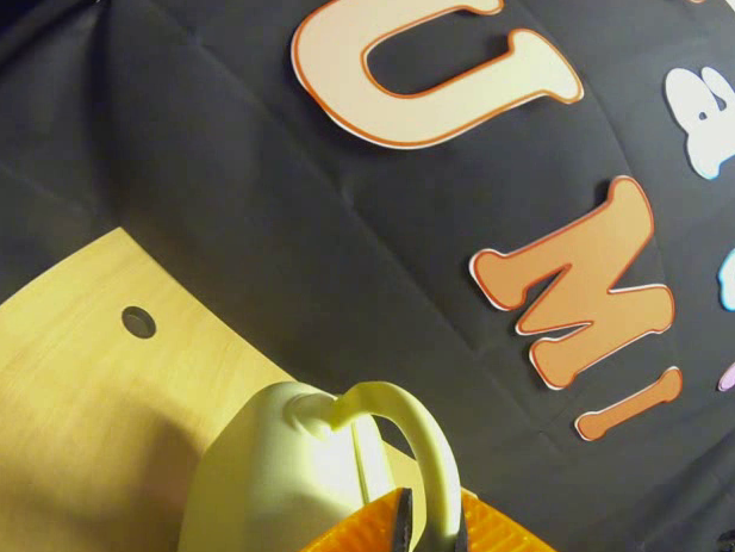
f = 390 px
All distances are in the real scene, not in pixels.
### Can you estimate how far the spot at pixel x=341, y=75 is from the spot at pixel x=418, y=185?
~207 mm

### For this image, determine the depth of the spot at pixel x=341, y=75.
~440 mm

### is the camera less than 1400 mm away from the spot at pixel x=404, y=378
yes

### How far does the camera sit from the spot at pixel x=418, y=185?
~512 mm

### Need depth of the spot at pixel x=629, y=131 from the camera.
~442 mm

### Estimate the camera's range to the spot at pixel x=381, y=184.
~513 mm

